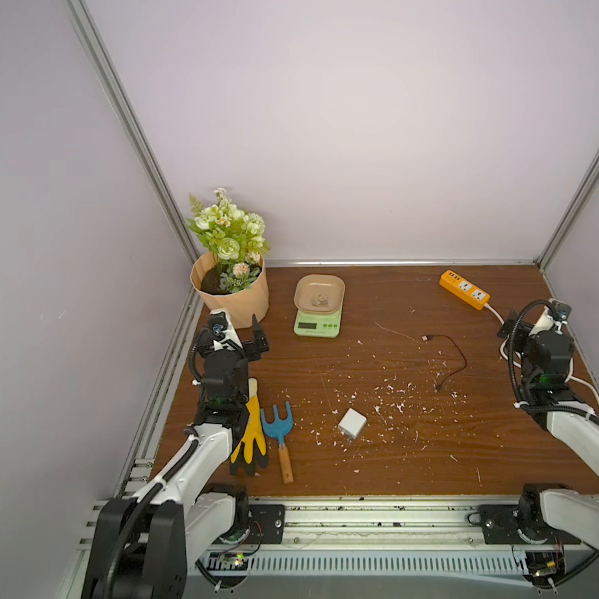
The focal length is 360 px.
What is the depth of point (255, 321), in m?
0.786
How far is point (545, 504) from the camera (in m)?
0.631
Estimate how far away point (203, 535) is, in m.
0.549
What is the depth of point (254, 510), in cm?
76.7
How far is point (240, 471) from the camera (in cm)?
81.4
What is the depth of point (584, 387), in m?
0.929
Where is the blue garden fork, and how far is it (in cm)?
(277, 426), 87.2 cm
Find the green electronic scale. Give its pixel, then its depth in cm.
(308, 324), 106.3 cm
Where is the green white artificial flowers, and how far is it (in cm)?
(236, 244), 91.4 cm
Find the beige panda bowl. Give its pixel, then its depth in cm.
(314, 294), 110.3 cm
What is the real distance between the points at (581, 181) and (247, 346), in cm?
99.6
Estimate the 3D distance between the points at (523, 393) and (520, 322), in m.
0.163
